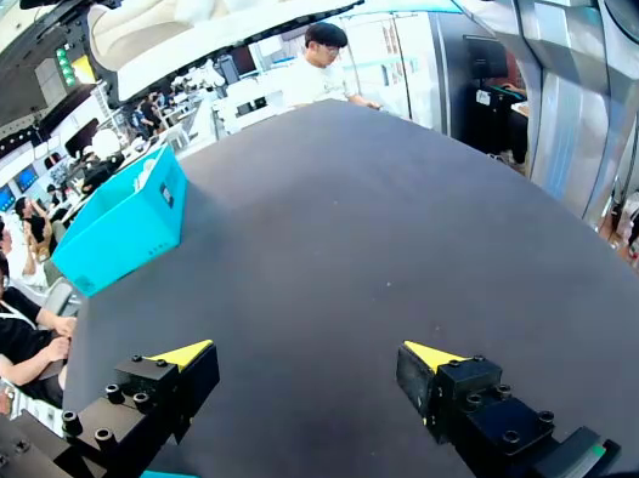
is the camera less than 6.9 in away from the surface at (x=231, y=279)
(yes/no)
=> no
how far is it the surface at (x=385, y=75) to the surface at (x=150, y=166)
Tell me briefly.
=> Around 112.8 in, point to point.
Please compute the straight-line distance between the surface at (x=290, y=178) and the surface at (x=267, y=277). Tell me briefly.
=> Roughly 10.2 in.
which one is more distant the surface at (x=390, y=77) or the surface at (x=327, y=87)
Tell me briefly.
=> The surface at (x=390, y=77) sits farther back.
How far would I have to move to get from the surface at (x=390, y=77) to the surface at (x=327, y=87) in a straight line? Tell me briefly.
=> I get 66.3 in.
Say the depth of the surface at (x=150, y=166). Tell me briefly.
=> Looks like 22.2 in.
